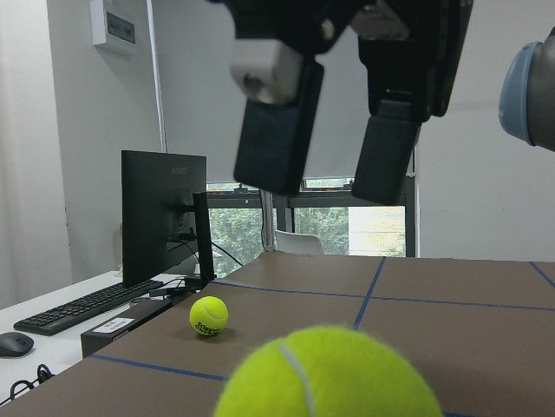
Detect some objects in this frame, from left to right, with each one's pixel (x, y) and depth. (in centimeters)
- black computer mouse: [12, 344]; 90.1 cm
- black keyboard: [58, 319]; 107.0 cm
- black box: [98, 337]; 83.1 cm
- black computer monitor: [166, 215]; 109.0 cm
- yellow tennis ball: [208, 316]; 70.7 cm
- yellow tennis ball: [327, 371]; 11.5 cm

